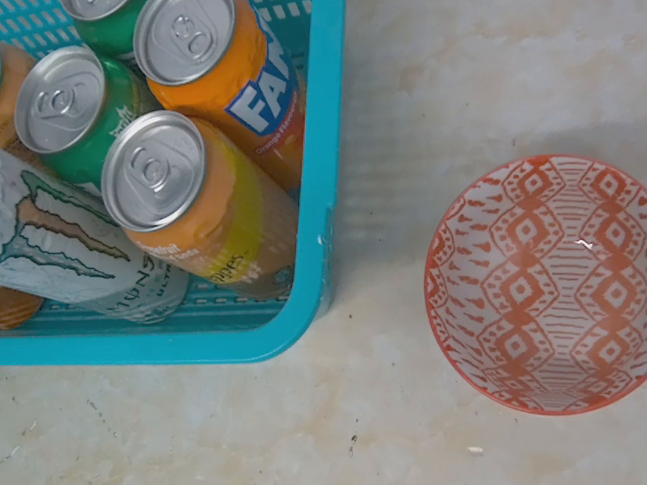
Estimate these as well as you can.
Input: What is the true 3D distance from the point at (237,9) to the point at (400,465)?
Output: ~23 centimeters
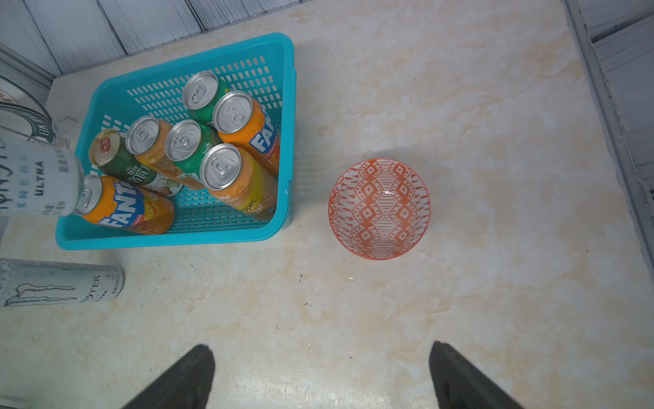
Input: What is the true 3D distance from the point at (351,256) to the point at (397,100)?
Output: ~23 centimeters
